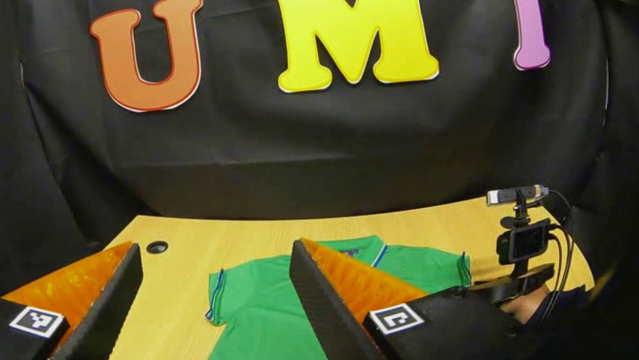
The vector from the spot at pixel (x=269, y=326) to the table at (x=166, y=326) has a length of 0.168 meters.
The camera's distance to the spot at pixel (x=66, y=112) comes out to 0.534 meters.
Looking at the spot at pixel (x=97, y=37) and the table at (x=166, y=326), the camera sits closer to the table at (x=166, y=326).
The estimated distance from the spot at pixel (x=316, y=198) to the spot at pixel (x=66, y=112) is 0.670 meters.
